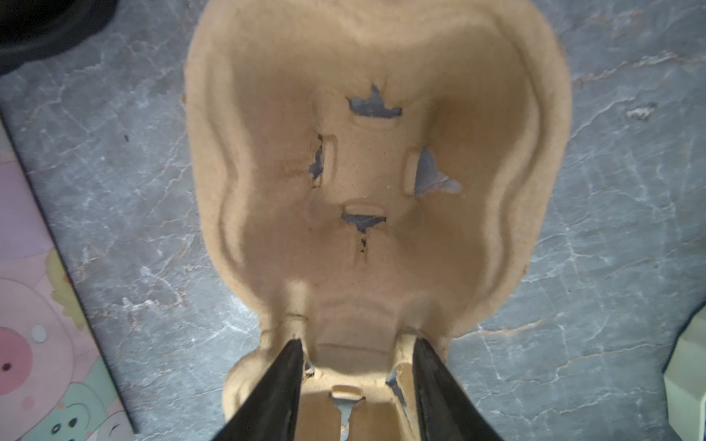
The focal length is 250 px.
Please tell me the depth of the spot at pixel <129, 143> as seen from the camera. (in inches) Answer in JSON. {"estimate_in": 4.6}
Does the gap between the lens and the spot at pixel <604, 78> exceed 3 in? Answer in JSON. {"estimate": true}
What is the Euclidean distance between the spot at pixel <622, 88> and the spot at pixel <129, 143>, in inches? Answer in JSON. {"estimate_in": 8.6}
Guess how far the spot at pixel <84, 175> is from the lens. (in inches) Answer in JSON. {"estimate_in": 4.8}
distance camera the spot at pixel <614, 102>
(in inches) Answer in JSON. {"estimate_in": 4.1}
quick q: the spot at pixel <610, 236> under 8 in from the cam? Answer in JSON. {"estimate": true}
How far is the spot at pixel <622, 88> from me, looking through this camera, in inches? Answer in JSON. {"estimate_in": 4.0}
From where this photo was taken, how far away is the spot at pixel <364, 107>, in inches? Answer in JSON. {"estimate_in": 4.2}
